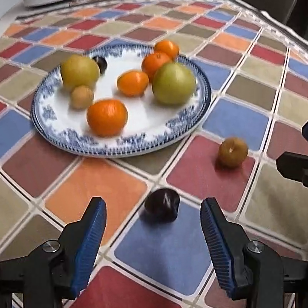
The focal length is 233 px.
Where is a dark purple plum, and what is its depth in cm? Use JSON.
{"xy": [162, 205], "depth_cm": 16.3}
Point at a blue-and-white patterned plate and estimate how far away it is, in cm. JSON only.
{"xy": [179, 122], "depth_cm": 23.2}
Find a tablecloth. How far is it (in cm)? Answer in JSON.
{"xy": [95, 186], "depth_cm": 19.6}
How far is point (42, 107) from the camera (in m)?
0.247
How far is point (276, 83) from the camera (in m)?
0.309
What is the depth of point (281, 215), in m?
0.175
